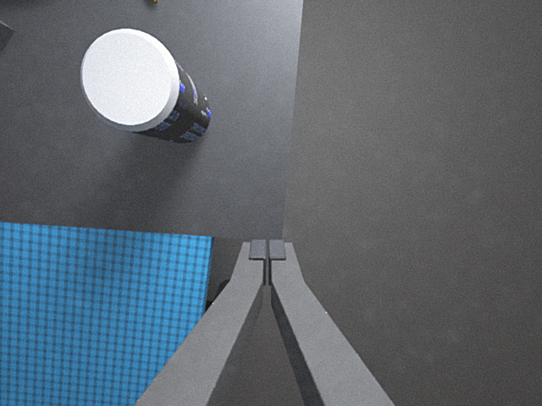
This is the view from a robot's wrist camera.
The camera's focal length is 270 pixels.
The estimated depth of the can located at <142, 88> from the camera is 18 cm.
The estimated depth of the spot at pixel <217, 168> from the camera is 31 cm.
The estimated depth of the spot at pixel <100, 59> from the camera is 18 cm.
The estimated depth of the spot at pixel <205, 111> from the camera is 27 cm.
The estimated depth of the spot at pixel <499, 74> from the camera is 99 cm.
